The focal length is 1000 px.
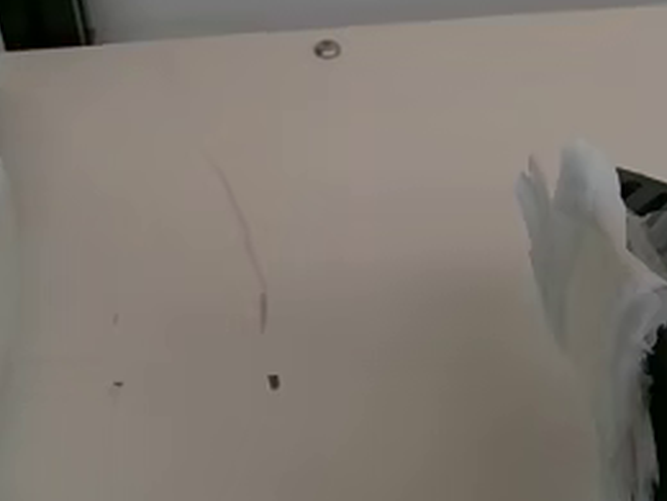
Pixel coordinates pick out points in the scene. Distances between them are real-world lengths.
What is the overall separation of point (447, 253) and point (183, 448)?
138mm

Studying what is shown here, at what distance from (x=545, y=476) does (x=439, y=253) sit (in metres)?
0.109

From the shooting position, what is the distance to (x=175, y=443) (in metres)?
0.367

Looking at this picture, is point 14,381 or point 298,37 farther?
point 298,37

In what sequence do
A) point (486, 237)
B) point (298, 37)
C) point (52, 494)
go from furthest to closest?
point (298, 37), point (486, 237), point (52, 494)

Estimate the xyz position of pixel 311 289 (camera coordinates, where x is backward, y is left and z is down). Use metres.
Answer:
(-0.414, 0.009, 0.016)

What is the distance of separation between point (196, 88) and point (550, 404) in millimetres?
239

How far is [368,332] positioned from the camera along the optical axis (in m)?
0.399

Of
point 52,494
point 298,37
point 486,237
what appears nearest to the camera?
point 52,494

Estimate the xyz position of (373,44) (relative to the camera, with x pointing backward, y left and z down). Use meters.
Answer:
(-0.522, -0.021, -0.108)

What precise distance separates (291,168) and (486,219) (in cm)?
9.2

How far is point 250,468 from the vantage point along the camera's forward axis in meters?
0.361

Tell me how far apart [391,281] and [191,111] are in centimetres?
14.3

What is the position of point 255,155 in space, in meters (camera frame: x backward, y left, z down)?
(-0.467, 0.036, -0.045)

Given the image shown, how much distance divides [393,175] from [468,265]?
0.202 ft

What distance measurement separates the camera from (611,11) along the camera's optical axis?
0.540 m

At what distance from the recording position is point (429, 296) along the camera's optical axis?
411mm

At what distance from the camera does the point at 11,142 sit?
475 millimetres

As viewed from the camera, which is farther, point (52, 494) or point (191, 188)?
point (191, 188)

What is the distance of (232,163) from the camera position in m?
0.463

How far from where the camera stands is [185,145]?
18.59 inches

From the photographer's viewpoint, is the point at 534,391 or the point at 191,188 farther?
the point at 191,188

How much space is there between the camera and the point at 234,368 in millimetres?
389
